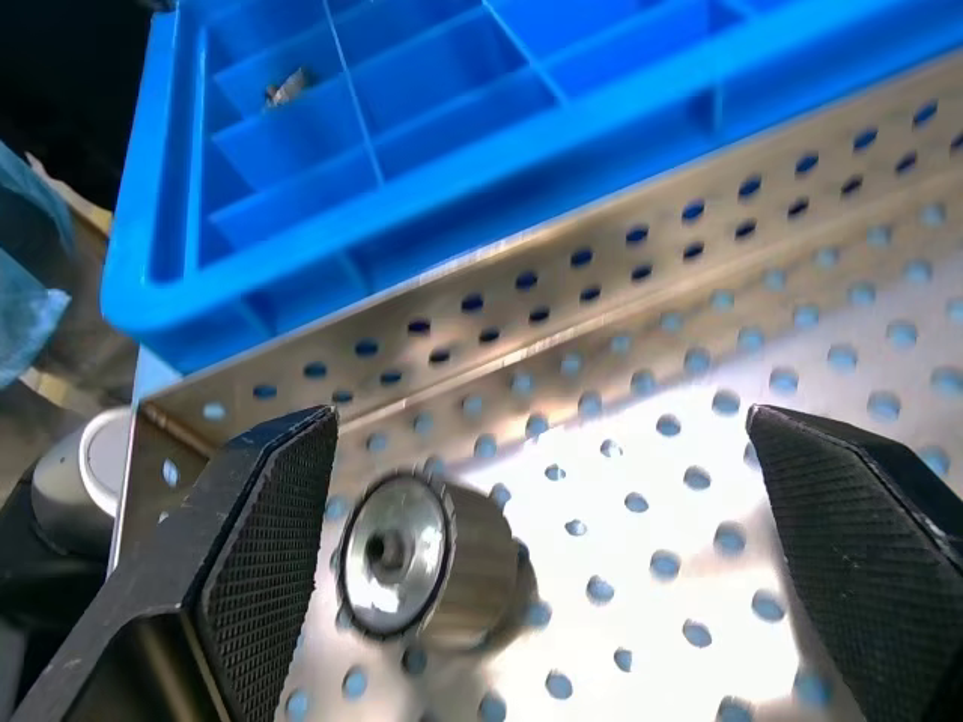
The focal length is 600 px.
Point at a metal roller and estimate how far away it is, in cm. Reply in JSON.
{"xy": [429, 552], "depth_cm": 11.0}
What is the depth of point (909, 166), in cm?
14.6
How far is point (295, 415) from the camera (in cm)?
9.3
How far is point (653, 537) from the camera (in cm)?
12.9
